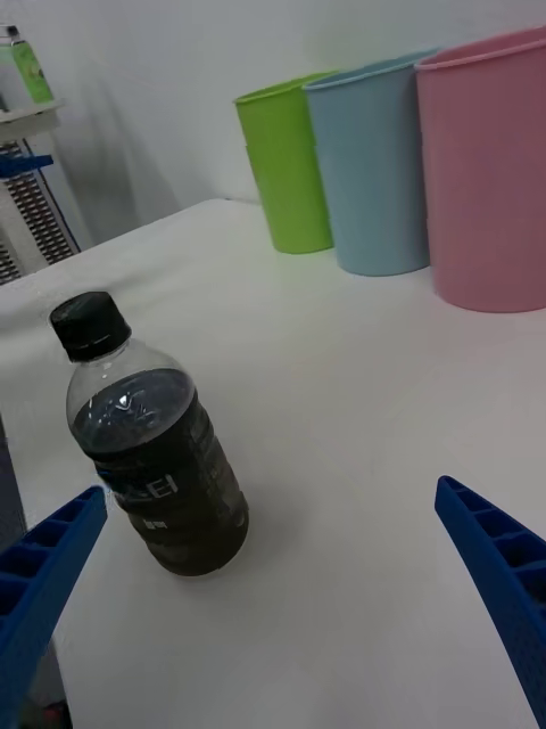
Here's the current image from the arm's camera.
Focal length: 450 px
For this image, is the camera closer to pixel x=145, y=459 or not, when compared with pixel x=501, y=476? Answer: Yes
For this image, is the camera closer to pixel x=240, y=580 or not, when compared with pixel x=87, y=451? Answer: No
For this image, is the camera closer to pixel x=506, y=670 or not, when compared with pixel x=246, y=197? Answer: Yes
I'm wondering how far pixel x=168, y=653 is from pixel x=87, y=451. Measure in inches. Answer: Pixel x=87, y=451 and pixel x=168, y=653 sit about 5 inches from each other.
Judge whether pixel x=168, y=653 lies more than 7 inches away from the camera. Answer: Yes
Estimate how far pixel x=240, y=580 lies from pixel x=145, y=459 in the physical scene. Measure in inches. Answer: distance from pixel x=145, y=459 to pixel x=240, y=580 is roughly 4 inches
